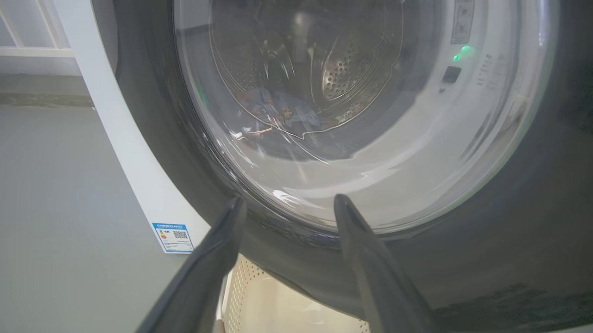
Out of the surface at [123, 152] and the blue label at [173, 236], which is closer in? The surface at [123, 152]
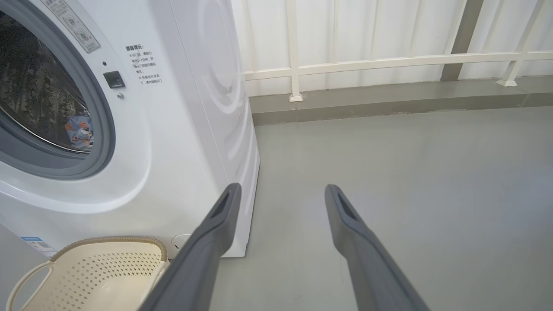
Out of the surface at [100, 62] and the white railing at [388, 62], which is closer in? The surface at [100, 62]
